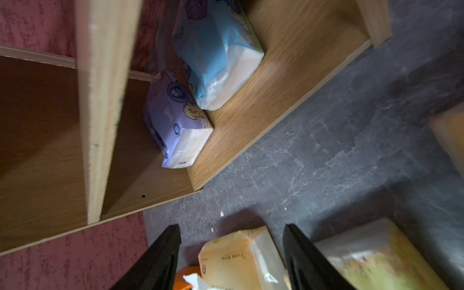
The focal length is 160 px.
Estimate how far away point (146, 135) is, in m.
0.311
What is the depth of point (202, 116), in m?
0.252
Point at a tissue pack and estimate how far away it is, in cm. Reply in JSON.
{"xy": [179, 126], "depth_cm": 22.5}
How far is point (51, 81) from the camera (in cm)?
26.9
